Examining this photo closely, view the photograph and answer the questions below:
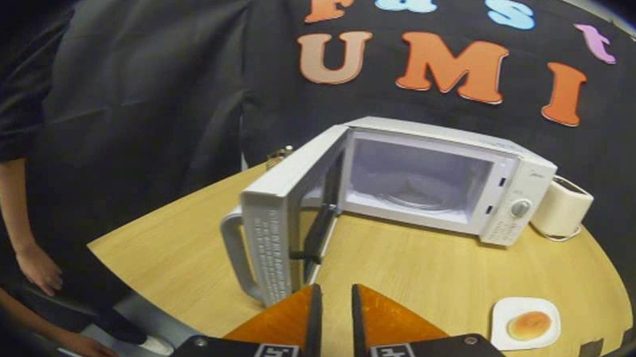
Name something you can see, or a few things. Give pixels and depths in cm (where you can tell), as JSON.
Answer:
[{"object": "open door", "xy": [276, 235]}, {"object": "plated food", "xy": [530, 325], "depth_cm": 21.4}, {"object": "microwave", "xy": [434, 138], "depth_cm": 41.9}]

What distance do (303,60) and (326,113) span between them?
280 mm

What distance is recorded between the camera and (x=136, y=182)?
0.894 meters

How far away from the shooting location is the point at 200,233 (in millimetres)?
472

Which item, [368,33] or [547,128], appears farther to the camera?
[368,33]

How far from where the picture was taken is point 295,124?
1107 millimetres

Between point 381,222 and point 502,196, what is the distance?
0.818 feet

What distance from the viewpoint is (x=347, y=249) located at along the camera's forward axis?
1.425 feet

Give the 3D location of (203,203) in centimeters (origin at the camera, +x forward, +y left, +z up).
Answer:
(60.3, 28.3, -6.5)

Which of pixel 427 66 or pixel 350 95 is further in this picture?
pixel 350 95

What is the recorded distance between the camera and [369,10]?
77.2 cm

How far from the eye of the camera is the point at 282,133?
116.0 cm

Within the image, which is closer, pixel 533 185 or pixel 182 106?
pixel 533 185

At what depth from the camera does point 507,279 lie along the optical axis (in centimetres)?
33.2

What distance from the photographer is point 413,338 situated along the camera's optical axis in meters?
0.077

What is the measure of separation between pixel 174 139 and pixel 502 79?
1.258 m

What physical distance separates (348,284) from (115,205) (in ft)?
3.280

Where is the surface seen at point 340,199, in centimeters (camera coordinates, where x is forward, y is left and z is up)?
(52.8, -4.6, -4.8)
